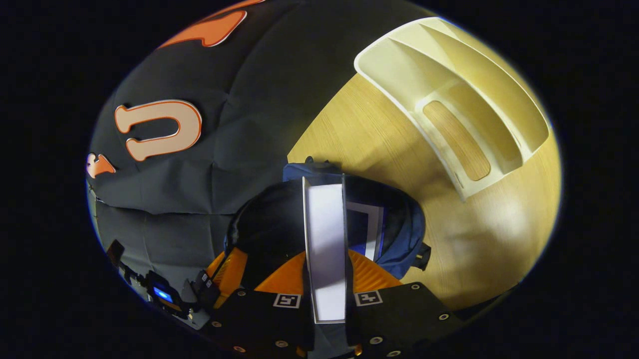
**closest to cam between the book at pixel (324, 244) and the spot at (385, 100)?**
the book at pixel (324, 244)

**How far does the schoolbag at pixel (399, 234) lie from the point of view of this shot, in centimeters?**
25.8 centimeters

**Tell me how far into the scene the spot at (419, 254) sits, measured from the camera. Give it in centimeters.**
25.0 centimeters

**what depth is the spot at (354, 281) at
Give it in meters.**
0.084 meters

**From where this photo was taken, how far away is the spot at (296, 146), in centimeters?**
64.3 centimeters

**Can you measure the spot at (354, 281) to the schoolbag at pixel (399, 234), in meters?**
0.217 meters

